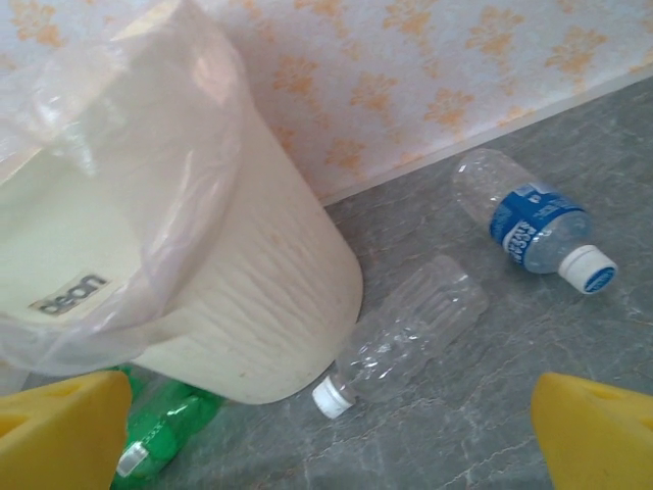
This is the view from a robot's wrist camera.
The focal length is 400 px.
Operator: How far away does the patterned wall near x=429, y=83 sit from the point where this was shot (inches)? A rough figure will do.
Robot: roughly 18 inches
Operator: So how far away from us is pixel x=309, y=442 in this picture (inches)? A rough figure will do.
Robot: roughly 14 inches
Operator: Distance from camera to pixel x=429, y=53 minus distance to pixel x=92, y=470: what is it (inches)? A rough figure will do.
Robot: roughly 14 inches
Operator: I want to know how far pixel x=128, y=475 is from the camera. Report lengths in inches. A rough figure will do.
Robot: roughly 15 inches
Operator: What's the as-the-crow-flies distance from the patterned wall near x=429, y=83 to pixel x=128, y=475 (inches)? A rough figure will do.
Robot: roughly 21 inches
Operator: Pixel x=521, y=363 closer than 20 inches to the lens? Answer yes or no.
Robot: yes
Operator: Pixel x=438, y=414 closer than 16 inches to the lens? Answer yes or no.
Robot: yes
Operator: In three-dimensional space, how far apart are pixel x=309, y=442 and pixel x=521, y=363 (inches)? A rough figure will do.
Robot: roughly 8 inches
